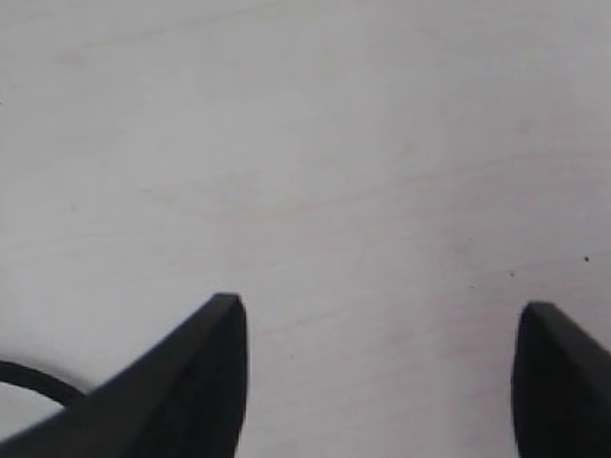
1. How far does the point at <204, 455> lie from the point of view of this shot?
around 0.100 metres
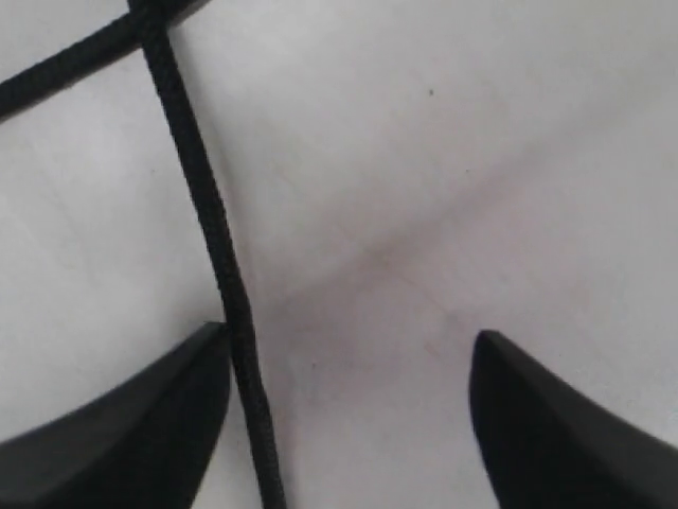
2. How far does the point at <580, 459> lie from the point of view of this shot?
around 0.071 metres
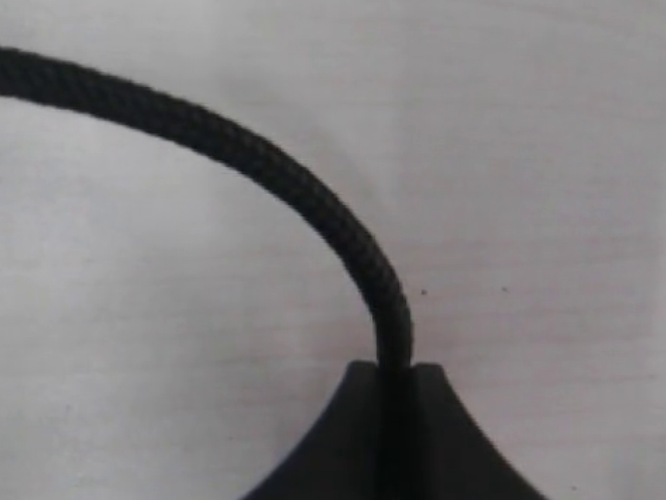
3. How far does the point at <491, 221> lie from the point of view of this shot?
around 0.131 metres
